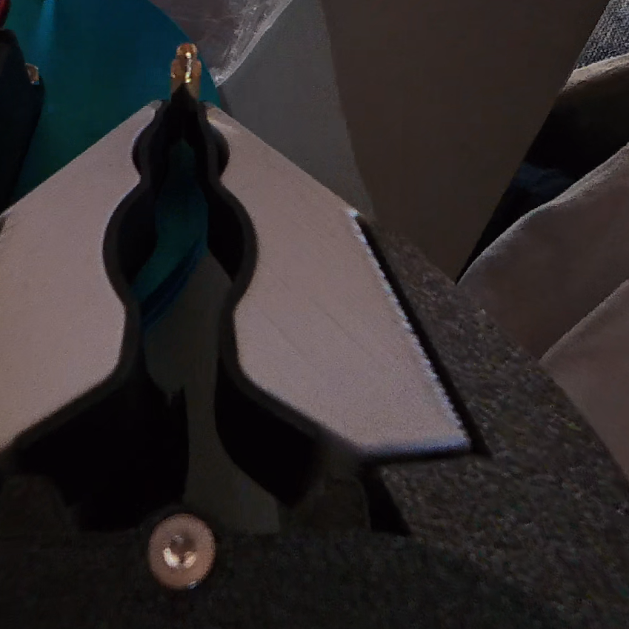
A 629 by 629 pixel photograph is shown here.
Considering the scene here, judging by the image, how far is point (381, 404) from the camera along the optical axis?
0.076m

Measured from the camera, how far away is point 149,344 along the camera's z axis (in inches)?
6.88

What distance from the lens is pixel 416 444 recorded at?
0.240ft

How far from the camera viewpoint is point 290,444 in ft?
0.248

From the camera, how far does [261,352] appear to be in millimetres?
78

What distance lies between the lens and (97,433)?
0.071 metres

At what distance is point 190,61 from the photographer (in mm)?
134

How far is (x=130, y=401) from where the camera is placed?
0.238 ft
